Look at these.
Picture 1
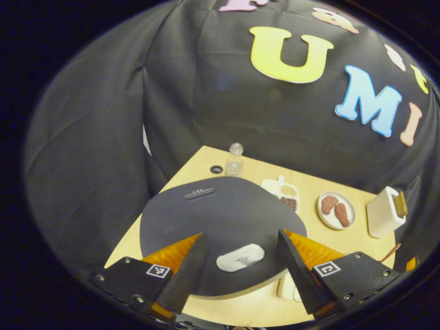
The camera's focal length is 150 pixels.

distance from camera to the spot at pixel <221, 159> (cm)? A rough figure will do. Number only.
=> 73
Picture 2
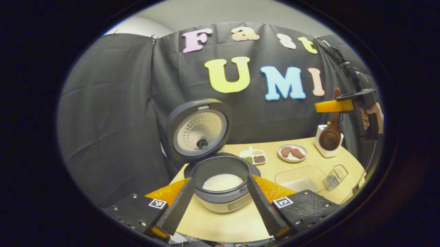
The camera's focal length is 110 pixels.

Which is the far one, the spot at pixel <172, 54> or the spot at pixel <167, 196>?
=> spot at pixel <172, 54>
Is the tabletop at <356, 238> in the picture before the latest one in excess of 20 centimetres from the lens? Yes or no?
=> yes
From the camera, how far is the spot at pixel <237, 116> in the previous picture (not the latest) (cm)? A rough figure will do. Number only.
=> 62
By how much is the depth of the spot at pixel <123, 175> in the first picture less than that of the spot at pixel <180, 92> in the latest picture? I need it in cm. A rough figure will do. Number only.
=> 12
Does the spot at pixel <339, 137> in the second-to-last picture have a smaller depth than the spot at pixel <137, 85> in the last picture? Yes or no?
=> yes
